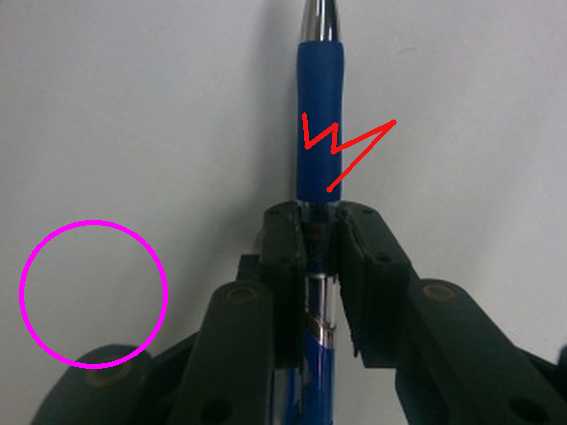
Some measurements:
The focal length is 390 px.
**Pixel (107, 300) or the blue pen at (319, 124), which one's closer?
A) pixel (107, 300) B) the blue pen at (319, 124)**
B

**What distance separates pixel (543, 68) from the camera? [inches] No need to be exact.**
5 inches

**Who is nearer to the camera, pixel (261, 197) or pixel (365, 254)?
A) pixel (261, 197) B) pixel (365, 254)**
B

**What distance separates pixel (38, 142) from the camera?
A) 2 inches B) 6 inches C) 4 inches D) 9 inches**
C

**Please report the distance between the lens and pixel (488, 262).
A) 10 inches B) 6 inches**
B

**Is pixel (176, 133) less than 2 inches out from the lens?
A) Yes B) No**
B

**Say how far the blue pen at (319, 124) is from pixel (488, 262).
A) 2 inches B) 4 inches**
B

